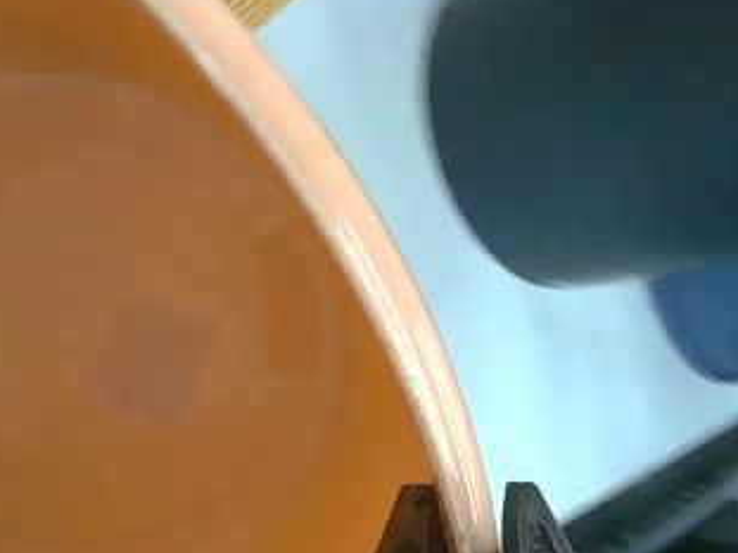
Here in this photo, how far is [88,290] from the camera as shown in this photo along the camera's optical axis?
194 mm

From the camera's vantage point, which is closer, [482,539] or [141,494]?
[482,539]

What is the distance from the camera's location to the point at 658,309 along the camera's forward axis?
0.689 m

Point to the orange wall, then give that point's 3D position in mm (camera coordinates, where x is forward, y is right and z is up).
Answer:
[74,321], at (195, -58, -10)

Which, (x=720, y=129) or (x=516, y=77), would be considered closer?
(x=720, y=129)

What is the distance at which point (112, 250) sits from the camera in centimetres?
19.2

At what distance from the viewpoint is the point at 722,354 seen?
2.253ft

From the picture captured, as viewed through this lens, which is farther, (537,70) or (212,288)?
(537,70)

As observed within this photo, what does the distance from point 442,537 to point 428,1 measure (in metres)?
0.501

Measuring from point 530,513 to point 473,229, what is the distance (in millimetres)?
457

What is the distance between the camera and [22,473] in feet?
0.648

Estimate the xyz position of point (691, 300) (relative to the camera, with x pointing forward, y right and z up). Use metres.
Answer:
(0.666, 0.240, -0.017)

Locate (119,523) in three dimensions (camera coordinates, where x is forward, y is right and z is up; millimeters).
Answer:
(197, -52, -52)

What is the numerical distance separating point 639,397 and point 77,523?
0.533 meters

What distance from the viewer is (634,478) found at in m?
0.648

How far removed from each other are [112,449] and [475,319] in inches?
14.97

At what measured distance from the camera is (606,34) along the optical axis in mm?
464

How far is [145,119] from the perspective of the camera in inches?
7.28
